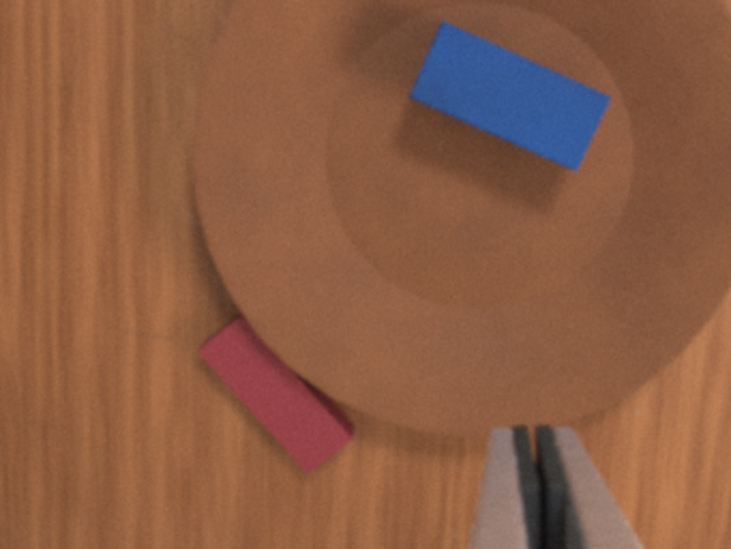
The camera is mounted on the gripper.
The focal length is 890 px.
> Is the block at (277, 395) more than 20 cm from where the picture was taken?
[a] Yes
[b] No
[a]
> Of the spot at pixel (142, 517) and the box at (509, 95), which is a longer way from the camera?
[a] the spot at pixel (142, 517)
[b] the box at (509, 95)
[a]
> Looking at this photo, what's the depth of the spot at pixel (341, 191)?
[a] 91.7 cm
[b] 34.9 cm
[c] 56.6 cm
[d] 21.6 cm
[b]
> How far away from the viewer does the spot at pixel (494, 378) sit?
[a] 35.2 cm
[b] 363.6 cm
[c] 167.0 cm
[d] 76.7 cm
[a]
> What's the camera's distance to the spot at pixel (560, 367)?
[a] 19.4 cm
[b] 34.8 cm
[b]
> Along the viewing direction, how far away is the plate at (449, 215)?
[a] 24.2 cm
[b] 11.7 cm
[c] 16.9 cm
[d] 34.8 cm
[d]
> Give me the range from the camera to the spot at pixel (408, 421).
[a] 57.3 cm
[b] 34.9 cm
[b]
